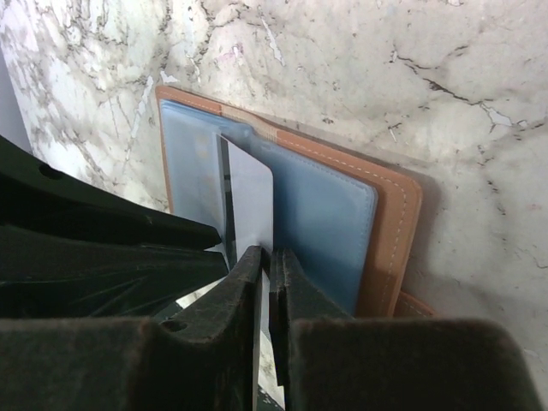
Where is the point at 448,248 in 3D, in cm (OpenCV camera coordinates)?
(5.1, 1.3, 10.6)

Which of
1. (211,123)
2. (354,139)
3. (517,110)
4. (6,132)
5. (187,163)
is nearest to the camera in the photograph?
(517,110)

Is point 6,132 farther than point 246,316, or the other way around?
point 6,132

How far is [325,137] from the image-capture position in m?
0.13

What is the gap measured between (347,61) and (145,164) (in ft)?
0.61

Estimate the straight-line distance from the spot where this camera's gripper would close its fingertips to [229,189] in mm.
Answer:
39

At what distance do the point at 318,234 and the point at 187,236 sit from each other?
0.07 metres

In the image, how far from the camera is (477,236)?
9.9 centimetres

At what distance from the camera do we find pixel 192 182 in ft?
0.64

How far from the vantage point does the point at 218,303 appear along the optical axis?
88 mm

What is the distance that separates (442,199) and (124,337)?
94mm

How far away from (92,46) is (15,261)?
0.667ft

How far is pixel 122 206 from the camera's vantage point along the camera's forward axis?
16.1cm

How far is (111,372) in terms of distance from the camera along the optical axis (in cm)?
3.2

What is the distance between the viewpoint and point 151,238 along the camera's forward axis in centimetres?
17.1

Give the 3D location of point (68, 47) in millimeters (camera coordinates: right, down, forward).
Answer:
(-169, -130, 309)

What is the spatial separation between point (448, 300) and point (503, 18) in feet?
0.25

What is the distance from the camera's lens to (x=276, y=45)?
0.13 metres

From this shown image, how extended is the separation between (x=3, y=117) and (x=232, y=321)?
681mm

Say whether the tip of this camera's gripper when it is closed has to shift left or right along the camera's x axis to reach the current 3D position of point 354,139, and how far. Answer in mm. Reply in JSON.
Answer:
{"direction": "right", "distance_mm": 28}

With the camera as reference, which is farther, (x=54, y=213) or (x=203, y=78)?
(x=203, y=78)

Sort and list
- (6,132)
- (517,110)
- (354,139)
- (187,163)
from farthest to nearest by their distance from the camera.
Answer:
(6,132) > (187,163) > (354,139) > (517,110)

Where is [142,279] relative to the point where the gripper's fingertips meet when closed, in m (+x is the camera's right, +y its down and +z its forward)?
(-0.053, 0.011, 0.006)

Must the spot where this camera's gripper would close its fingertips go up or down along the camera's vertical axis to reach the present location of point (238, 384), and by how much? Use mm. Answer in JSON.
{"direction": "down", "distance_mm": 18}

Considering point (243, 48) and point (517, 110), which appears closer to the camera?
point (517, 110)

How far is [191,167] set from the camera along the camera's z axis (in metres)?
0.19

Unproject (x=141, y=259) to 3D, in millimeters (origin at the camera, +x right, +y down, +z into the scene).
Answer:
(-53, 22, 151)
